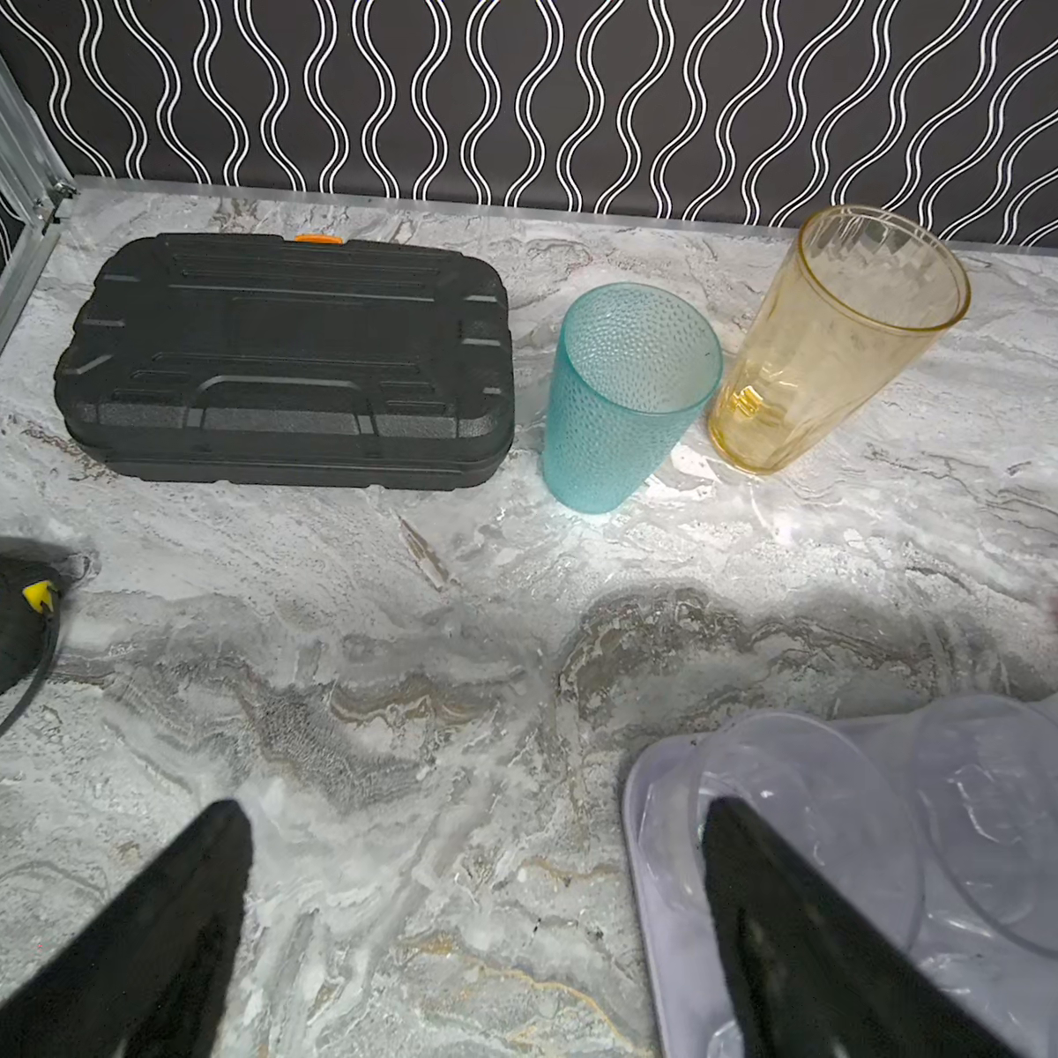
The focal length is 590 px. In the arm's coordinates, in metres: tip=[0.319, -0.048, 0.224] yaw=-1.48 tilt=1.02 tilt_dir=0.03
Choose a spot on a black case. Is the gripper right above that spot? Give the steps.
Black case: pixel (261, 358)
Where the gripper would land: (438, 869)
Error right in the image ~ -0.107 m
Error up in the image ~ 0.225 m
Image right, in the arm's axes = (cos(yaw), sin(yaw)) = (cos(-1.48), sin(-1.48)) = (0.091, -0.996)
Image up, in the arm's axes = (-sin(yaw), cos(yaw)) = (0.996, 0.091)
Move = error right * image right + error up * image up = -0.107 * (0.091, -0.996) + 0.225 * (0.996, 0.091) = (0.214, 0.127) m
New position = tip + move = (0.319, -0.048) + (0.214, 0.127) = (0.533, 0.079) m
Length of the move = sqrt(0.214**2 + 0.127**2) = 0.249 m
Lined up (within 0.02 m)? 0.249 >= 0.02, so no
